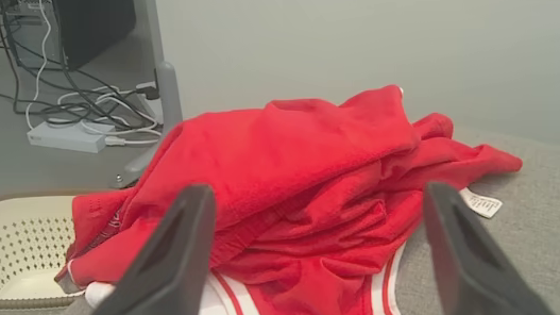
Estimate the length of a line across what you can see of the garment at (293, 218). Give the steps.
Physical size ≈ 16.8 cm
Edges: (174, 129), (393, 293)
Size in pixels = √((393 − 174)² + (293 − 129)²) = 274 px
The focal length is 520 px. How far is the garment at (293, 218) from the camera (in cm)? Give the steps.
Distance from the camera = focal length × physical size ÷ size in pixels = 520 × 16.8 ÷ 274 = 31.9 cm
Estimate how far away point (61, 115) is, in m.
1.382
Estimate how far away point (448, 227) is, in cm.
9.1
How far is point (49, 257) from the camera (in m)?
0.836
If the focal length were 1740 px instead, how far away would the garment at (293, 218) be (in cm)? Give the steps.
Distance from the camera = focal length × physical size ÷ size in pixels = 1740 × 16.8 ÷ 274 = 106.7 cm
